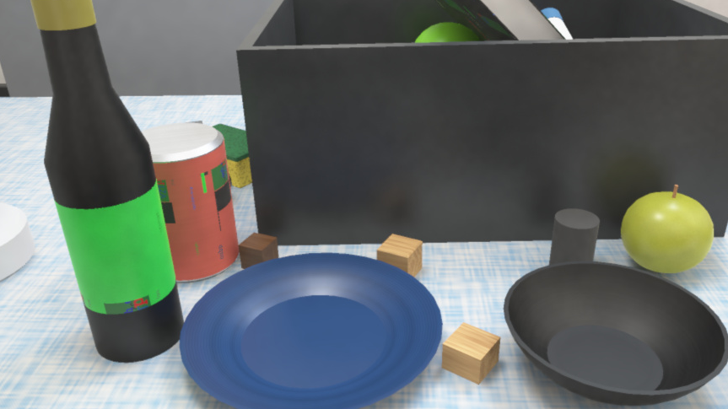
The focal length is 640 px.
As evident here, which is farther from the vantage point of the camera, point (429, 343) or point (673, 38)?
point (673, 38)

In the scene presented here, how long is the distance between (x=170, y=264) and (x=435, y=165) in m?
0.220

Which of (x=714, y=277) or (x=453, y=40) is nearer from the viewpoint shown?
(x=714, y=277)

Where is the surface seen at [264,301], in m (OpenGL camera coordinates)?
(-0.073, -0.071, -0.469)

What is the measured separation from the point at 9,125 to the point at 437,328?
70.0 centimetres

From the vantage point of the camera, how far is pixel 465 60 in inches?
18.78

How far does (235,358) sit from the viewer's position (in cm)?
41.5

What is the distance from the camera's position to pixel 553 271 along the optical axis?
445 millimetres

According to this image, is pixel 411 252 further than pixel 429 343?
Yes

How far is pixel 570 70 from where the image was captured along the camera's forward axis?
480 mm

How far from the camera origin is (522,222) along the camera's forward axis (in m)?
0.540

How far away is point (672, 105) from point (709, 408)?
0.233 metres

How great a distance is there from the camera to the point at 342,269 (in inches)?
19.38

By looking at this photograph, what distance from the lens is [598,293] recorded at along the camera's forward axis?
445 millimetres

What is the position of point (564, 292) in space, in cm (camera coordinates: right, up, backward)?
(14.1, -6.2, -44.6)

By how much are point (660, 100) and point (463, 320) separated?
0.230 meters

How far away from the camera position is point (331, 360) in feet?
1.358
